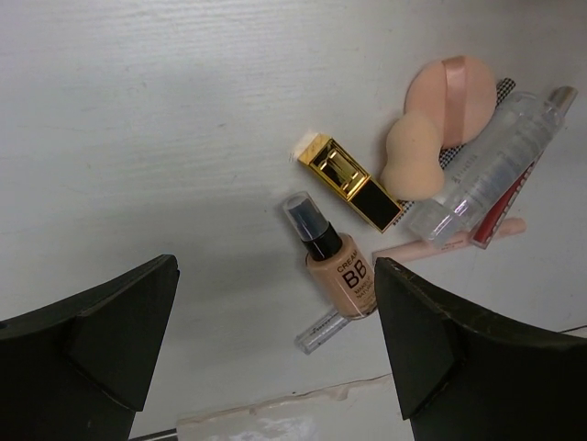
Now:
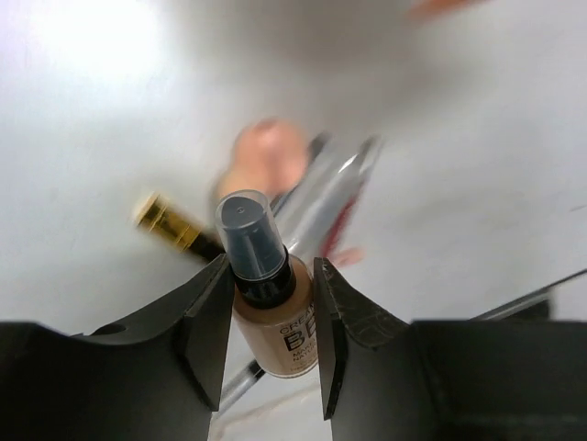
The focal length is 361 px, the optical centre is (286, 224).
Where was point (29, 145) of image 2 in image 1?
[205, 71]
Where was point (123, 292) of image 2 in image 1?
[275, 239]
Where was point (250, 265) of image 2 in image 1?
moved
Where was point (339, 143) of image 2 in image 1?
[525, 91]
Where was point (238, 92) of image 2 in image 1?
[424, 21]
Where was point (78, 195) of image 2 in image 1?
[245, 129]
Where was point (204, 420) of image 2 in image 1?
on the gripper
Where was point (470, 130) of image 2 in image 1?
out of view
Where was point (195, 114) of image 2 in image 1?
[374, 45]
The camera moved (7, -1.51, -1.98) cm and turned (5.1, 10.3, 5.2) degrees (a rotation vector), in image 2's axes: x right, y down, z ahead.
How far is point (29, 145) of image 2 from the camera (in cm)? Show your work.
In image 1: (205, 71)
Lens distortion: small
With the camera's turn undone = (205, 71) rotated by (-5.1, -10.3, -5.2) degrees = (124, 111)
Parallax in x = 124 - 29 = 95 px
Pixels from centre = 124 - 286 = -162 px
Depth = (focal length · move right - pixels from centre · move ahead) / parallax = (361 · 7 - (-162) · (-1.98)) / 95 = (2527 - 320.76) / 95 = 2206.24 / 95 = 23.2 cm
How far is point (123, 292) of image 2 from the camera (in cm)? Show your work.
In image 1: (275, 239)
Lens distortion: small
With the camera's turn undone = (275, 239) rotated by (-5.1, -10.3, -5.2) degrees = (212, 276)
Parallax in x = 212 - 123 = 89 px
Pixels from centre = 212 - 286 = -74 px
Depth = (focal length · move right - pixels from centre · move ahead) / parallax = (361 · 7 - (-74) · (-1.98)) / 89 = (2527 - 146.52) / 89 = 2380.48 / 89 = 26.7 cm
